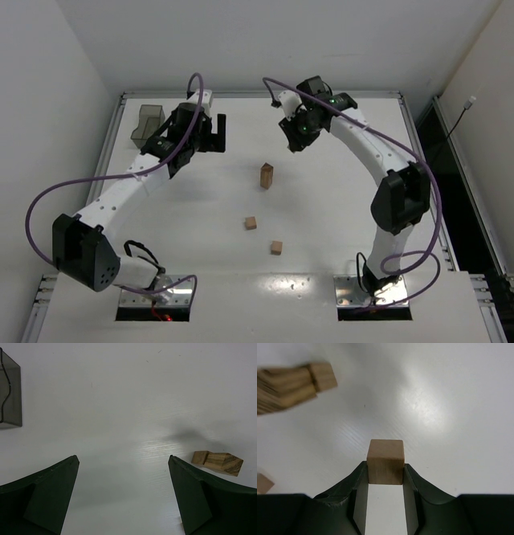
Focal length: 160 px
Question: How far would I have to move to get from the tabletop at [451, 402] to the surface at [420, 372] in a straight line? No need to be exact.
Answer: about 6 cm

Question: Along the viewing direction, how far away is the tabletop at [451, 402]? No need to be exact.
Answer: about 23 cm

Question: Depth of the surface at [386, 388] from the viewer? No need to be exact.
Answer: about 22 cm

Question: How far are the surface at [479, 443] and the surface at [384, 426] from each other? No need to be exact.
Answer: about 15 cm

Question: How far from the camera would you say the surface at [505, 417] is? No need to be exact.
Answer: about 24 cm

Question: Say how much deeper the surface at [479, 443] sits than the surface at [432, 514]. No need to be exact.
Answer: about 20 cm

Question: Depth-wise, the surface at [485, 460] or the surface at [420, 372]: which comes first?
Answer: the surface at [420, 372]

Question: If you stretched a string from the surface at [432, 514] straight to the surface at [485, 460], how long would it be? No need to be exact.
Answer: about 26 cm

